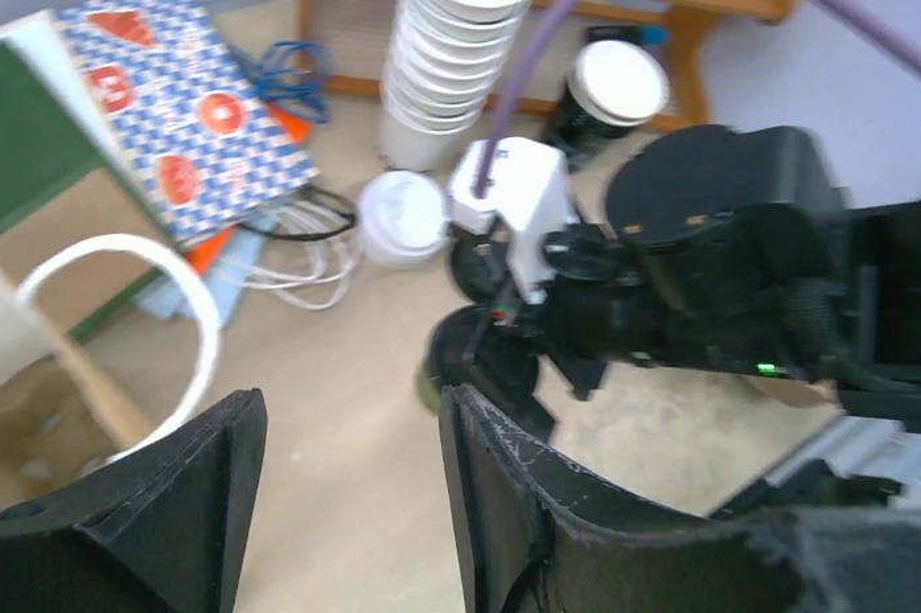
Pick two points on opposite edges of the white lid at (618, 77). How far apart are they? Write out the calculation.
True size ≈ 9.2 cm
Edge pixels: (583, 50), (661, 110)
Size in pixels = sqrt((661 - 583)^2 + (110 - 50)^2) = 98 px
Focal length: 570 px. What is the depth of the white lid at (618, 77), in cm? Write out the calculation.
Distance from the camera = focal length * true size / size in pixels = 570 * 9.2 / 98 = 53.5 cm
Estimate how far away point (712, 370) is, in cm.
25.4
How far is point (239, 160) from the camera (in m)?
0.52
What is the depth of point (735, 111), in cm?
71.8
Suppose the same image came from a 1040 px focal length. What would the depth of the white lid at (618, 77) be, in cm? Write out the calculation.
Distance from the camera = focal length * true size / size in pixels = 1040 * 9.2 / 98 = 97.6 cm
